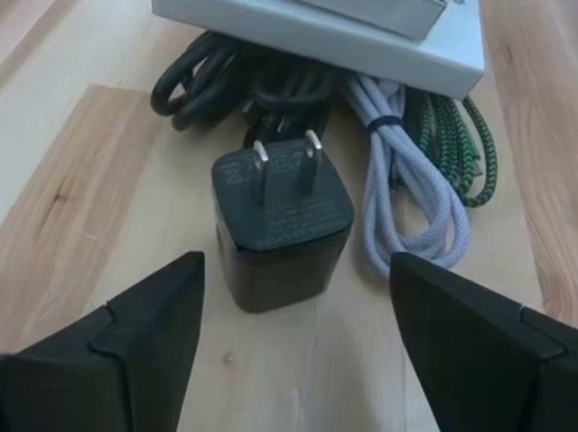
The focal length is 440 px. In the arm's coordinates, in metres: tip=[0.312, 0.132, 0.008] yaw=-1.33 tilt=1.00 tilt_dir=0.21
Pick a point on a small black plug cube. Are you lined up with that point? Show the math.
Small black plug cube: pixel (280, 222)
Spot straight below the gripper: (300, 265)
Gap right in the picture ≈ -0.006 m
Gap up in the picture ≈ 0.007 m
Picture right, in the arm's axes = (cos(yaw), sin(yaw)) = (cos(-1.33), sin(-1.33)) = (0.238, -0.971)
Picture up, in the arm's axes = (-sin(yaw), cos(yaw)) = (0.971, 0.238)
Move = gap right × picture right + gap up × picture up = -0.006 × (0.238, -0.971) + 0.007 × (0.971, 0.238) = (0.005, 0.007) m
New position = tip + move = (0.312, 0.132) + (0.005, 0.007) = (0.317, 0.139) m
Length of the move = √(0.005² + 0.007²) = 0.009 m
Lined up (within 0.02 m)? 0.009 < 0.02, so yes
